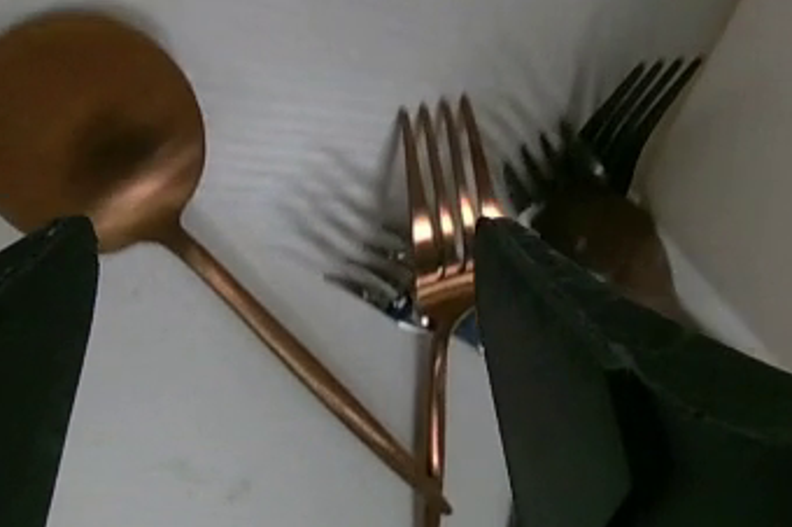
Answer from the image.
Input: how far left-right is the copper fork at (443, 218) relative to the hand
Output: 0.04 m right.
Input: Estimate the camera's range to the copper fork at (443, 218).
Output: About 0.23 m.
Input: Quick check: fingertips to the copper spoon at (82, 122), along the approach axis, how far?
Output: About 0.04 m.
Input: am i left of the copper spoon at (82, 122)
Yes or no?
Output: No.
